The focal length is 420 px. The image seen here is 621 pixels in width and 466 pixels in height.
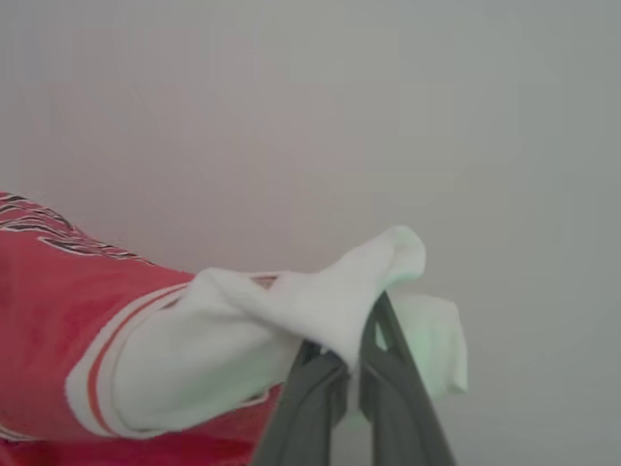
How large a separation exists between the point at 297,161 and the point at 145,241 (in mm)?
137

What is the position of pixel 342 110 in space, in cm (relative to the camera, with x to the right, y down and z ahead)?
(1.9, -7.1, 24.3)

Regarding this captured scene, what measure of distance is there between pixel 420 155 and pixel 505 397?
206mm

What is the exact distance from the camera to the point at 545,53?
0.204m

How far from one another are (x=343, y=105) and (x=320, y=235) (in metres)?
0.088

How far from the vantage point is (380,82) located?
230mm

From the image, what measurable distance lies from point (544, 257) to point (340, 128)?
150 mm

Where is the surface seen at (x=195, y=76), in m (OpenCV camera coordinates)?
(-0.068, -0.093, 0.254)

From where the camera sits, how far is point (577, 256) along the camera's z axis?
250mm

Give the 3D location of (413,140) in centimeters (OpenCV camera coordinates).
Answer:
(6.0, -5.4, 24.1)

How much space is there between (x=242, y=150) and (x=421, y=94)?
0.376 ft

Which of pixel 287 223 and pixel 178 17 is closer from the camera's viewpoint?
pixel 178 17

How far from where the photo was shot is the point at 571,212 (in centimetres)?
23.8

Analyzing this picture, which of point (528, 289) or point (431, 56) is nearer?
point (431, 56)

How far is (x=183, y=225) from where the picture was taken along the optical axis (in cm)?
30.7

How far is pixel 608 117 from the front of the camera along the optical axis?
0.210 meters

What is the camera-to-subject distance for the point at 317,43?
0.752ft

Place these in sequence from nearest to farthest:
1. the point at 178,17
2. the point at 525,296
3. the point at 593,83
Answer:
the point at 593,83 → the point at 178,17 → the point at 525,296

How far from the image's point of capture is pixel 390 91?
231mm

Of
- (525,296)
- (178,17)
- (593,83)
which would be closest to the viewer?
(593,83)

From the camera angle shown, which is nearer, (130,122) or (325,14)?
(325,14)

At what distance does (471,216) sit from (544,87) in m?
0.083

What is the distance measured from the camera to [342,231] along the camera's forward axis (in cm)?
28.0
